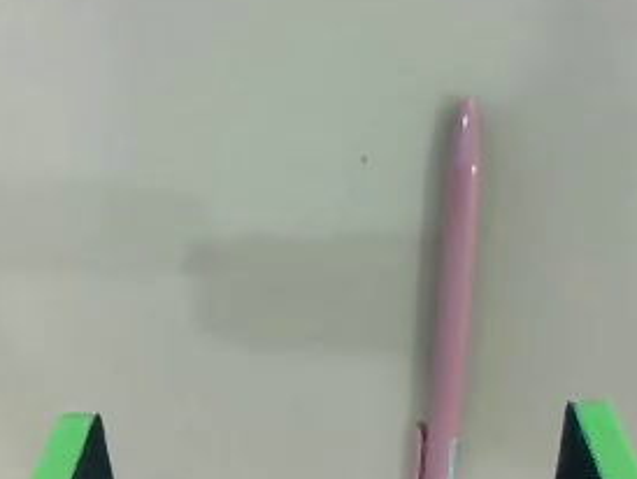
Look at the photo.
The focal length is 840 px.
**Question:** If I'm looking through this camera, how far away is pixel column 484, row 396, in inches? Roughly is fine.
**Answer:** Pixel column 484, row 396 sits about 10 inches away.

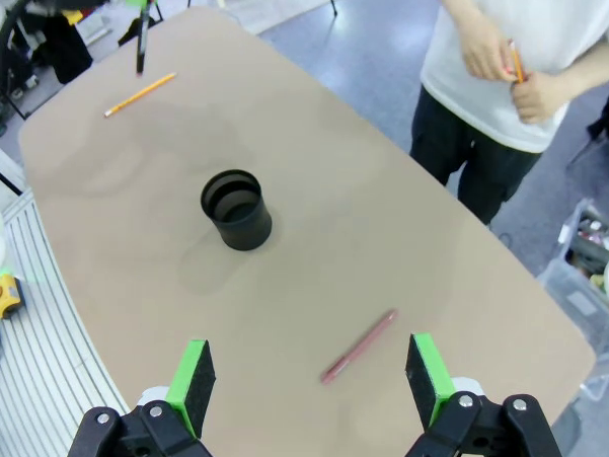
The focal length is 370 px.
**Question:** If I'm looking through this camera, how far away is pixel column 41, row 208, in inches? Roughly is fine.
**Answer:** Pixel column 41, row 208 sits about 24 inches away.

